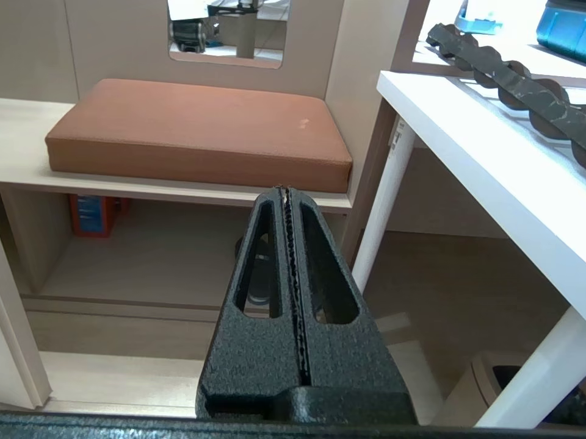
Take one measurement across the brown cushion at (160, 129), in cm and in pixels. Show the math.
True size ≈ 68.1 cm
Endpoints: (58, 122), (344, 144)
Size in the image = √((344 - 58)² + (144 - 122)²) = 287 px
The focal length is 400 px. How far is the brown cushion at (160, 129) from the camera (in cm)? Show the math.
Depth = focal length · true size / size in the image = 400 · 68.1 / 287 = 94.9 cm
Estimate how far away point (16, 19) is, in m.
1.117
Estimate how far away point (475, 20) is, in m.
1.074
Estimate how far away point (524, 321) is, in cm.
125.0
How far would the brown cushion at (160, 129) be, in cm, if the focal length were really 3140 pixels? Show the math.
Depth = focal length · true size / size in the image = 3140 · 68.1 / 287 = 745.1 cm
